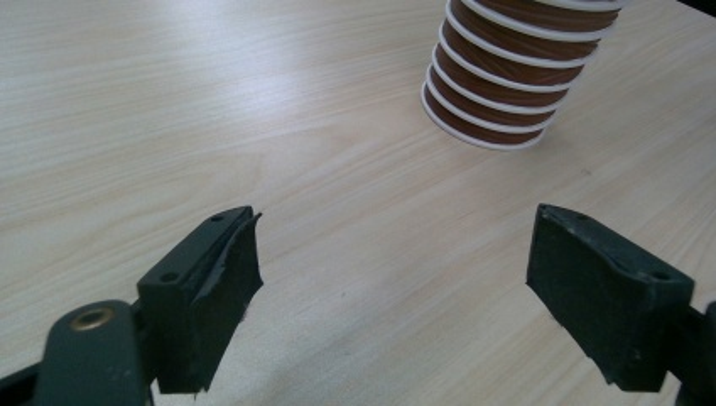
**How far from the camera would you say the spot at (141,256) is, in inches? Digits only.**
6.2

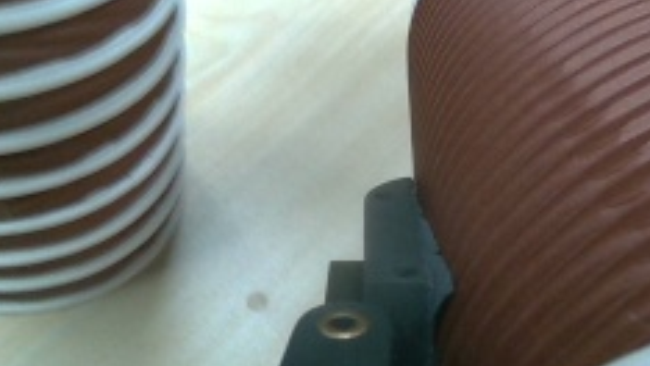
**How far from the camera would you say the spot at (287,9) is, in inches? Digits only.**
10.8

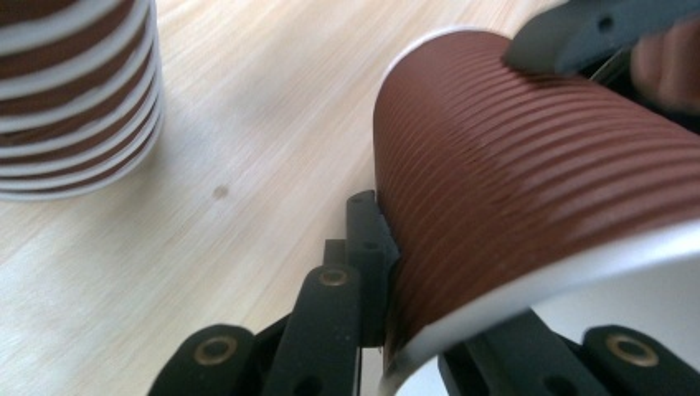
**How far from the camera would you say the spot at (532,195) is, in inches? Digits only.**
2.5

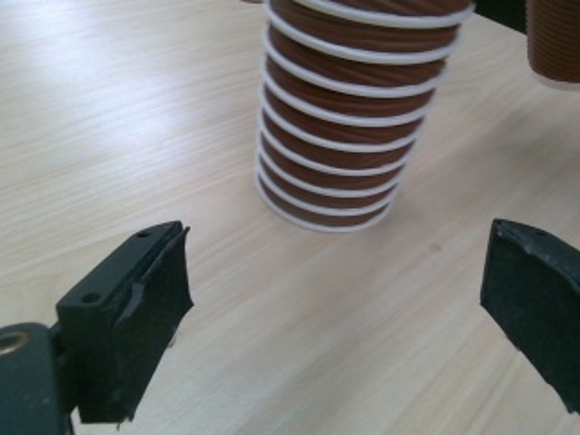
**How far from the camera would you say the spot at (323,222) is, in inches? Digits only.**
8.6

